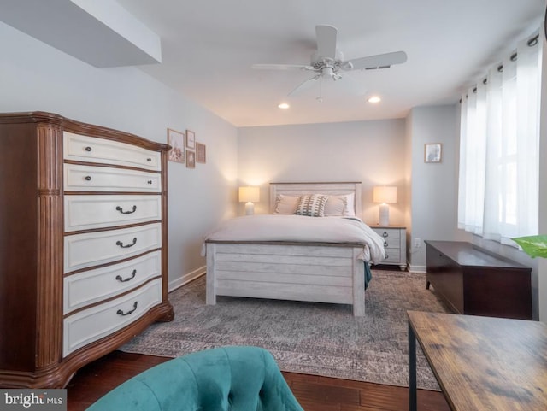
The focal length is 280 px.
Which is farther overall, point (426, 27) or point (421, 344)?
point (426, 27)

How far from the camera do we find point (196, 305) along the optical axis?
109 inches

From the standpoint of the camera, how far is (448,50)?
236 centimetres

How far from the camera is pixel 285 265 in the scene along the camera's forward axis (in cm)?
266

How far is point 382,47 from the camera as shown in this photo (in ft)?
7.56

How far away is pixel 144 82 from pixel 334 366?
3.03m

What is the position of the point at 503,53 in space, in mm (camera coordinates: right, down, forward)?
(1993, -1316, 2400)

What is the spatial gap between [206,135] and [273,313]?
2.65 metres

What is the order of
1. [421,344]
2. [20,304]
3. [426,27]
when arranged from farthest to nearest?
[426,27]
[20,304]
[421,344]

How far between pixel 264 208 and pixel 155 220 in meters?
2.92

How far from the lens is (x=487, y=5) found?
179 centimetres

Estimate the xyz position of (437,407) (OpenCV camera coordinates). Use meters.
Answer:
(0.85, 1.05, 1.44)

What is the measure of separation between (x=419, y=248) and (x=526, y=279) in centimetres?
189

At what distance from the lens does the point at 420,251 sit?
3922 millimetres

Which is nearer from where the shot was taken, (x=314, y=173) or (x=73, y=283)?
(x=73, y=283)

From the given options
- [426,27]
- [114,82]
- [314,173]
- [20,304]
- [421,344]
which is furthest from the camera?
[314,173]

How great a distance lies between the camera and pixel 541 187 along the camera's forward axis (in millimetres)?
1784

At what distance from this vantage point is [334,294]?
2.54 m

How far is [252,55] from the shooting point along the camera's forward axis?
2445mm

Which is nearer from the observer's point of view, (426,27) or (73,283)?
(73,283)

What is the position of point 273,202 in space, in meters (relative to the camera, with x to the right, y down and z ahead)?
(0.01, -0.06, 4.84)

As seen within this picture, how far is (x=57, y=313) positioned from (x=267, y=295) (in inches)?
65.7

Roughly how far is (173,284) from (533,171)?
138 inches
